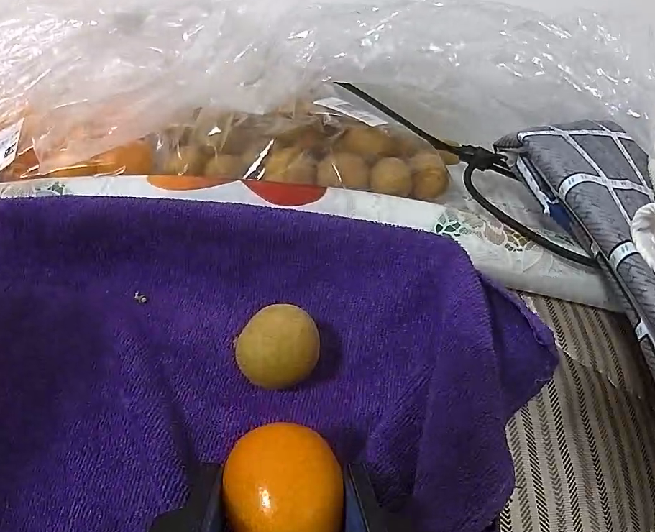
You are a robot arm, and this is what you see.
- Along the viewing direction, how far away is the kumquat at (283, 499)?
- roughly 8.9 cm
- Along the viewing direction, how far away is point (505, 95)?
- roughly 20.5 cm
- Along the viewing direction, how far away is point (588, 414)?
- roughly 15.4 cm
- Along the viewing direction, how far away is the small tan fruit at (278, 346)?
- roughly 13.1 cm
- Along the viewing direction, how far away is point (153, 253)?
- roughly 16.4 cm
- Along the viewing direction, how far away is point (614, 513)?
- roughly 12.1 cm
